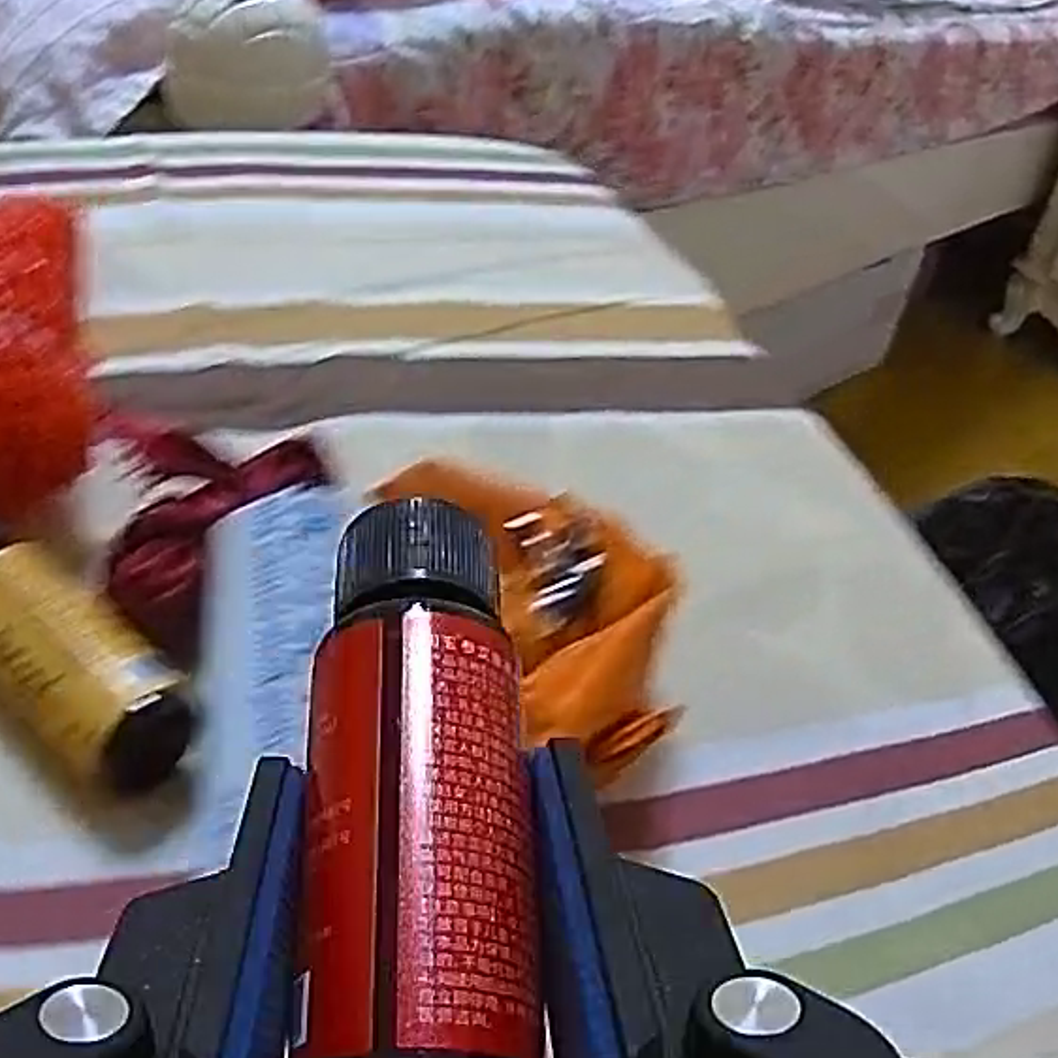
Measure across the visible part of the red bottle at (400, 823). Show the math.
Real size ≈ 2.1 cm
Opposite edges: (306, 820), (533, 828)
Size in pixels = √((533 - 306)² + (828 - 820)²) = 227 px
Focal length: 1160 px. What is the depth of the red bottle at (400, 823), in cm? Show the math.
Distance from the camera = focal length · real size / size in pixels = 1160 · 2.1 / 227 = 10.7 cm
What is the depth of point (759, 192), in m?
1.062
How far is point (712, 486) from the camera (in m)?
0.296
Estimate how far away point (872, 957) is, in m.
0.191
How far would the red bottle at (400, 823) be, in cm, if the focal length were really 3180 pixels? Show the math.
Distance from the camera = focal length · real size / size in pixels = 3180 · 2.1 / 227 = 29.4 cm
